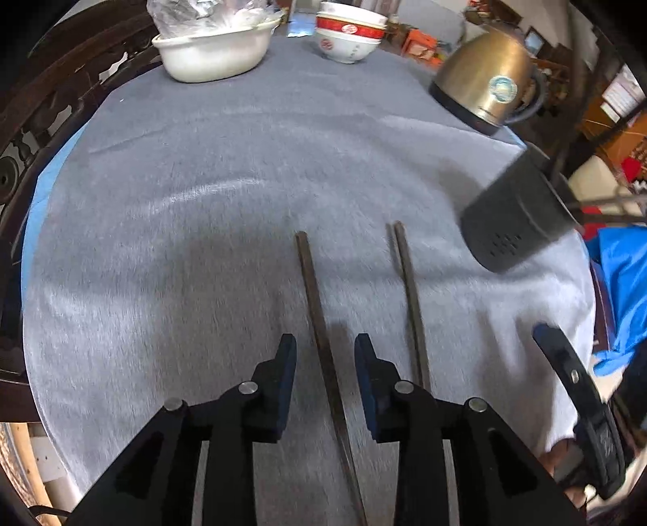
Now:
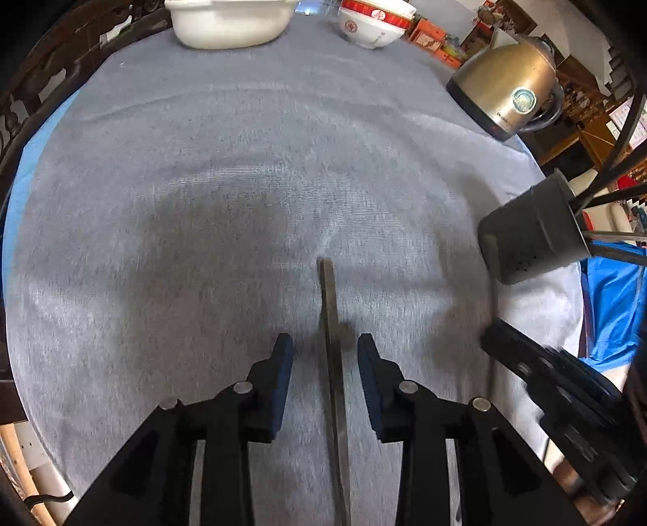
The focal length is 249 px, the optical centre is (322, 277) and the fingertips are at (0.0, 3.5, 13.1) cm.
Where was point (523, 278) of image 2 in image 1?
[513, 263]
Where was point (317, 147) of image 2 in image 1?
[290, 158]
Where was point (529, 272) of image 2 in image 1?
[517, 255]
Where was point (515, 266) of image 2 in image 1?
[500, 250]
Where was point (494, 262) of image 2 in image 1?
[479, 249]
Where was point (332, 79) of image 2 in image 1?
[307, 95]
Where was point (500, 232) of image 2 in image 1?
[481, 218]
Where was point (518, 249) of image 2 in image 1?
[500, 231]
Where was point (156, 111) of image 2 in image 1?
[150, 140]
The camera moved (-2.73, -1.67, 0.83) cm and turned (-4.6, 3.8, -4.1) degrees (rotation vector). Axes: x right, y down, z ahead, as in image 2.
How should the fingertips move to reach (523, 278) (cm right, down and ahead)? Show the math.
Same point in image 1: (513, 263)
Lens distortion: too large to triangulate
Estimated depth ≈ 17.8 cm
Right of the camera ≈ 18.9 cm
Down from the camera ≈ 0.1 cm
From the fingertips = (right, down, depth) - fingertips = (18.9, 0.1, 17.8) - (0.0, 3.5, 13.1) = (18.9, -3.4, 4.7) cm
Between the fingers? no
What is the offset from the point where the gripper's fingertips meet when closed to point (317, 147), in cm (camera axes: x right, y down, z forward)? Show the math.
Same point in image 1: (290, 158)
Lens distortion: significant, but it mostly cancels in the depth
Without the rotation = (290, 158) rotated by (4.6, -3.8, 4.1) degrees = (281, 128)
Parallax in x = 281 - 317 = -36 px
Pixels from centre = 281 - 322 = -41 px
Depth = (focal length * move right - pixels from centre * move ahead) / parallax = (249 * (-2.73) - (-41) * 0.83) / (-36) = (-679.77 - (-34.03)) / (-36) = -645.74 / (-36) = 17.9 cm
Right of the camera ≈ -0.4 cm
Down from the camera ≈ -10.4 cm
From the fingertips = (right, down, depth) - fingertips = (-0.4, -10.4, 17.9) - (0.0, 3.5, 13.1) = (-0.4, -13.9, 4.8) cm
Between the fingers? no
